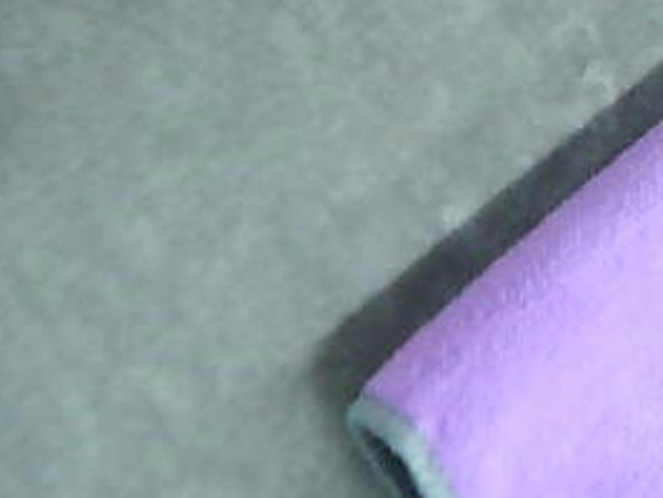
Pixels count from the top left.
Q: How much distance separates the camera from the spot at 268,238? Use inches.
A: That's 9.2 inches.
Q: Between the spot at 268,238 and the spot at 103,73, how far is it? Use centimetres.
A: About 4.6 centimetres.
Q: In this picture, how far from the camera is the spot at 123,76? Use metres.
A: Estimated at 0.218 metres.
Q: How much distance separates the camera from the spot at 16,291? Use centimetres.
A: It's roughly 21.4 centimetres from the lens.
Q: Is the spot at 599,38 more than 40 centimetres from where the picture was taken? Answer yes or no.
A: No
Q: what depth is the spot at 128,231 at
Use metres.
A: It's roughly 0.222 metres from the lens.
